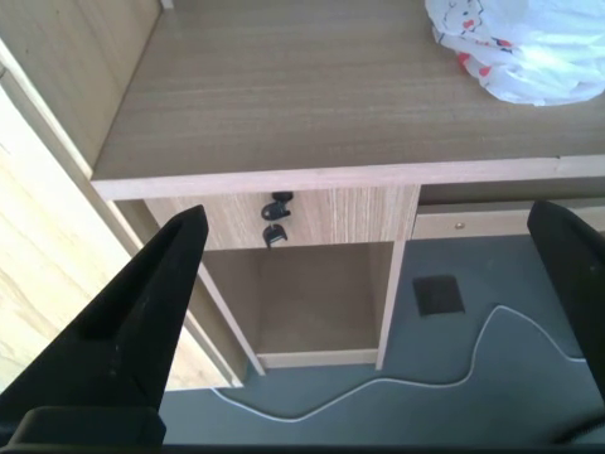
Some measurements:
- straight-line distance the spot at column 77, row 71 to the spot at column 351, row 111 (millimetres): 275
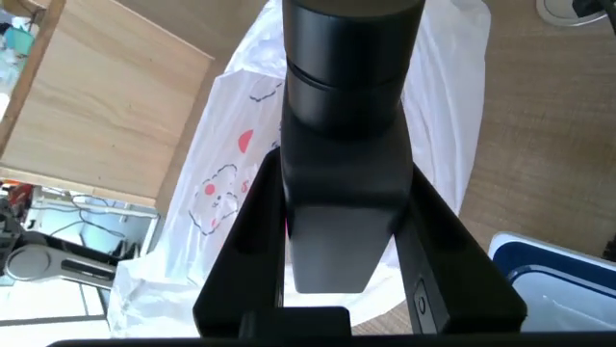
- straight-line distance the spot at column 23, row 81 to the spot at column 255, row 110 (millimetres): 426
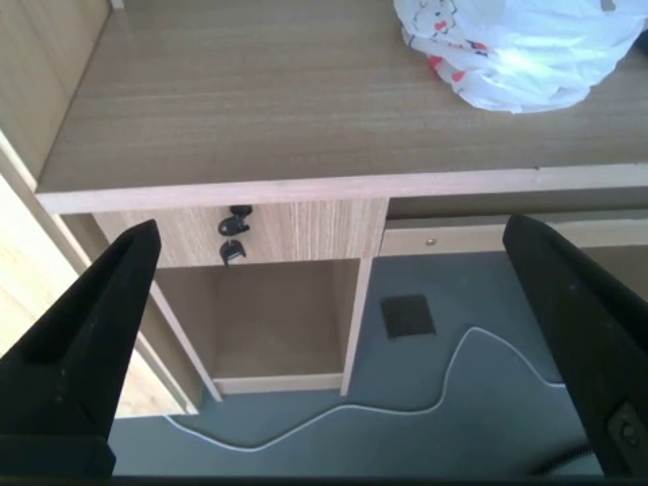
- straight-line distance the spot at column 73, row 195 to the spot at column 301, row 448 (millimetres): 758
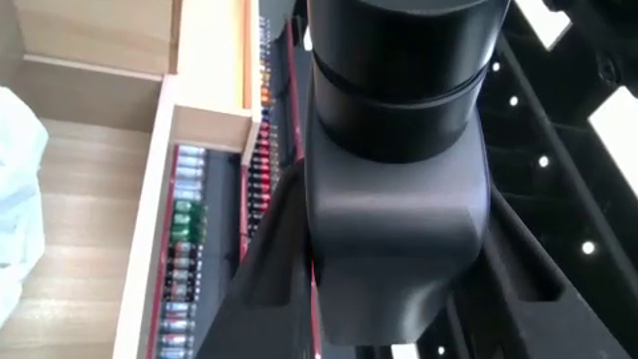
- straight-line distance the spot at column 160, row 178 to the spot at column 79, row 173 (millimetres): 269
